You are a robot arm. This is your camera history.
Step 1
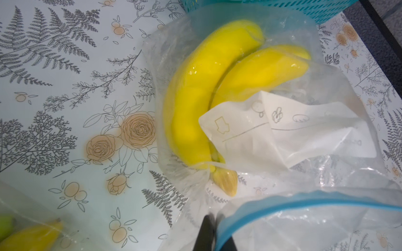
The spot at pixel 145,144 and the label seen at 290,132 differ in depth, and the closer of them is the label seen at 290,132.
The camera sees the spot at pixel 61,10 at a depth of 214 millimetres.
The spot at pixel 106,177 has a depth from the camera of 171 millimetres.
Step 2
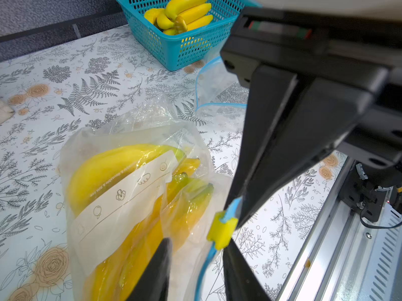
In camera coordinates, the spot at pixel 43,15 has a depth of 409 millimetres.
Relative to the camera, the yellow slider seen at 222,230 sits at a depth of 86 millimetres.
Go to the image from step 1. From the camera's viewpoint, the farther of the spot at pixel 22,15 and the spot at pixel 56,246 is the spot at pixel 22,15.
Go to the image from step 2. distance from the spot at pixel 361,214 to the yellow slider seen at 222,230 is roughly 387 millimetres
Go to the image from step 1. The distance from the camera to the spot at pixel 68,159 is 169 millimetres.
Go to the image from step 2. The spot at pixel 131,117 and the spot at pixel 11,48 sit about 369 millimetres from each other.
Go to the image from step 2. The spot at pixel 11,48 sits 402 millimetres from the camera.
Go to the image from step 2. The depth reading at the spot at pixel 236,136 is 383 millimetres.
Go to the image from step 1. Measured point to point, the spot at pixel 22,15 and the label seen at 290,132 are 308 millimetres apart.
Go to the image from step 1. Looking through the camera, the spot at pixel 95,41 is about 212 millimetres away.
